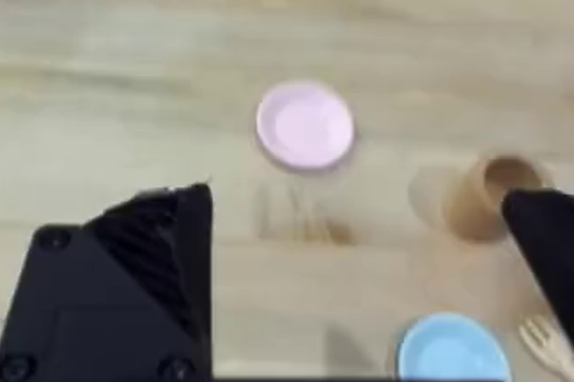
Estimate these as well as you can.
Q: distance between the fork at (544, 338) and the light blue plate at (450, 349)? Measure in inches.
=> Approx. 2.9 inches.
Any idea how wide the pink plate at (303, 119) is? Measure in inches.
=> Approx. 3.1 inches.
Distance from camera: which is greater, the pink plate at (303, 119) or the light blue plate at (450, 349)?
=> The pink plate.
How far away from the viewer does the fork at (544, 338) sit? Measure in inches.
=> Approx. 18.6 inches.
